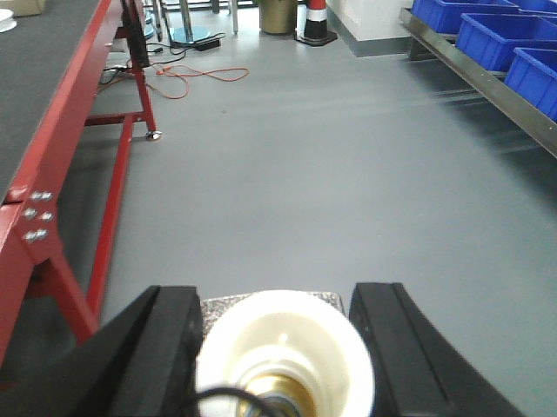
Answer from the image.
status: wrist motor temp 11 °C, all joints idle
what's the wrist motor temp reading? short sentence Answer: The wrist motor temp is 11 °C.
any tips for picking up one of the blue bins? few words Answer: Grip the rim, keep it level
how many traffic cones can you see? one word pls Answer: One
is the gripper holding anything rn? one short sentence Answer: It has a round white object with a brass-coloured centre between its black fingers.
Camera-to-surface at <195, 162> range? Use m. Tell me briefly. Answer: Approximately 2.05 meters.
